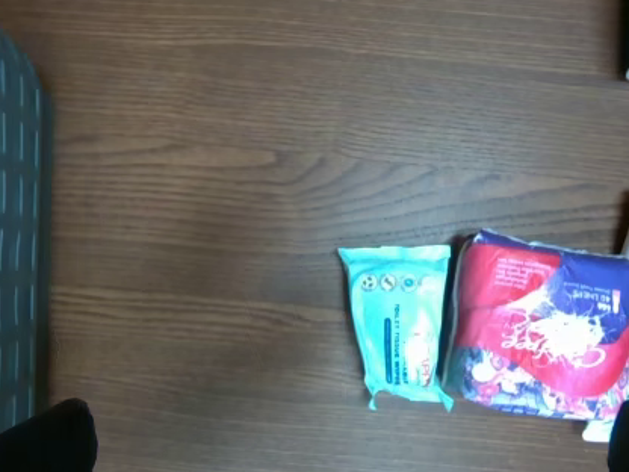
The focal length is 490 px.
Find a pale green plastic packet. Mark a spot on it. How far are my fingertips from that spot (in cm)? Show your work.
Where the fingertips would meet: pixel (338, 428), depth ≈ 9.5 cm
Pale green plastic packet: pixel (396, 274), depth ≈ 38.0 cm
Forward = object depth − fingertip depth = 38.0 − 9.5 = 28.5 cm
Right of the fingertips ≈ 4.2 cm
Down from the fingertips ≈ -1.8 cm
Total distance = √(forward² + right² + down²) = √(28.5² + 4.2² + (-1.8)²) = 28.9 cm
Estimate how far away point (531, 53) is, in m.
0.413
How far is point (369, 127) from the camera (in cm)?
40.6
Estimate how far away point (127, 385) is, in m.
0.394
